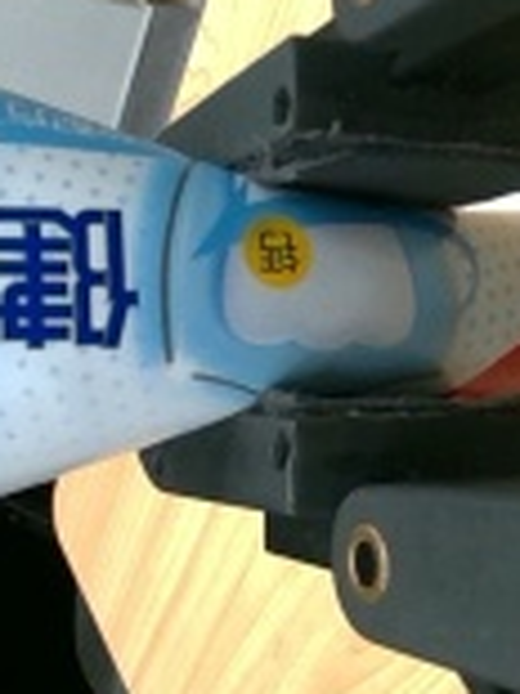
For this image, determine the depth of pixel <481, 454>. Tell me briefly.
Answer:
Estimated at 3.2 inches.
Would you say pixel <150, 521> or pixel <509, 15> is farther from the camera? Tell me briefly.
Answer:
Pixel <150, 521> is further away.
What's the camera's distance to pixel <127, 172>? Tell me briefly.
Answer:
It's about 3.1 inches away.
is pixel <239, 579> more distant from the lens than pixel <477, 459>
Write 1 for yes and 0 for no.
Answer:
1
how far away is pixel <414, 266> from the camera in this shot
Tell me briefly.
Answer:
Maybe 3.5 inches.
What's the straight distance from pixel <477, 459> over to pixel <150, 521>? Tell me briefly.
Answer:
Around 16.7 inches.
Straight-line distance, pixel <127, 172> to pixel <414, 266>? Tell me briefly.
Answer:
I get 1.1 inches.
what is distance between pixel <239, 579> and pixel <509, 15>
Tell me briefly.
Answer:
Straight line: 15.0 inches.
